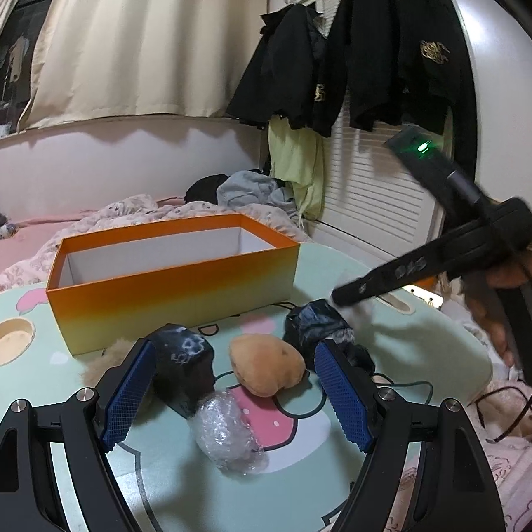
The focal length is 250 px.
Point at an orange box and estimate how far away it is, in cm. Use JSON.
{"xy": [122, 281], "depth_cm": 17.6}
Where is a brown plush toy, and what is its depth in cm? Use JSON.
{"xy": [266, 363], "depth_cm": 15.5}
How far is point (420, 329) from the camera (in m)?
0.240
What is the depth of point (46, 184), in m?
1.089
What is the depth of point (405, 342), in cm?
22.1
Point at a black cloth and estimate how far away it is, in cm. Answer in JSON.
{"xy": [277, 82], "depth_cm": 81.9}
